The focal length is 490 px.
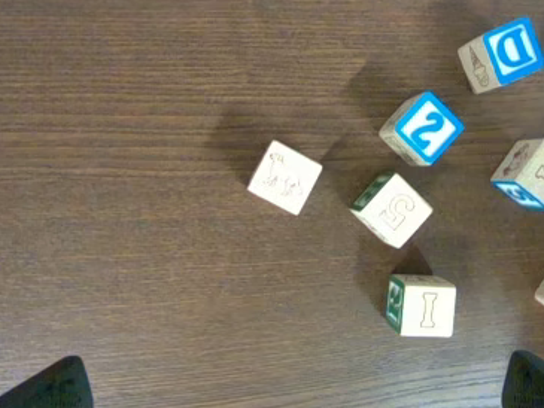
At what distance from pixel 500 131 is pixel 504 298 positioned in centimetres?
10.7

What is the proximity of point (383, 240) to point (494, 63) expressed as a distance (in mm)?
116

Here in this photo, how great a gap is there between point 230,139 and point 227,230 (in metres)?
0.05

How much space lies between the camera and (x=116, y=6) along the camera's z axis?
0.913 ft

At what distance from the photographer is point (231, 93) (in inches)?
11.21

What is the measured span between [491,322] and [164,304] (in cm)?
20.5

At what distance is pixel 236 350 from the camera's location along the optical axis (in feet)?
0.96

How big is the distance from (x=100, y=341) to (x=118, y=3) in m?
0.20

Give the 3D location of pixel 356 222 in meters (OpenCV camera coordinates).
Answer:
(0.052, 0.011, 0.293)

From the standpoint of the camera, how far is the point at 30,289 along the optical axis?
0.28 m

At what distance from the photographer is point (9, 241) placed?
282 mm

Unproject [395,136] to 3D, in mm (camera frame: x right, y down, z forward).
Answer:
(69, -37, 265)

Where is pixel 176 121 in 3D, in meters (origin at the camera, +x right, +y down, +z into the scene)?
(-0.055, -0.048, 0.284)

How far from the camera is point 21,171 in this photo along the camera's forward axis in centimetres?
28.0

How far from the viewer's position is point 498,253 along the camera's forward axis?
11.81 inches

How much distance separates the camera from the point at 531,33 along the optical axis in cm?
26.0

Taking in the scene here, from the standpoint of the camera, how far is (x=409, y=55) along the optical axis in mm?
290

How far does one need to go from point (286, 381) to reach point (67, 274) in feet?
0.47

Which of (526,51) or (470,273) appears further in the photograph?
(470,273)
